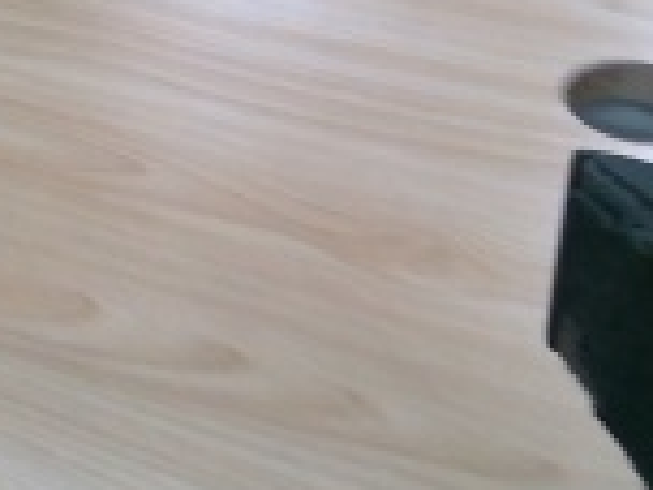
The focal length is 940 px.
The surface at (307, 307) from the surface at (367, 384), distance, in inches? 1.2 in
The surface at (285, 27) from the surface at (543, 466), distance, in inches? 8.3 in
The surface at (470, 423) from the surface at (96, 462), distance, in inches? 3.8 in
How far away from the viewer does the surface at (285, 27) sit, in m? 0.388 m
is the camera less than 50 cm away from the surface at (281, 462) yep
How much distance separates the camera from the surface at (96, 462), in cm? 24.2 cm
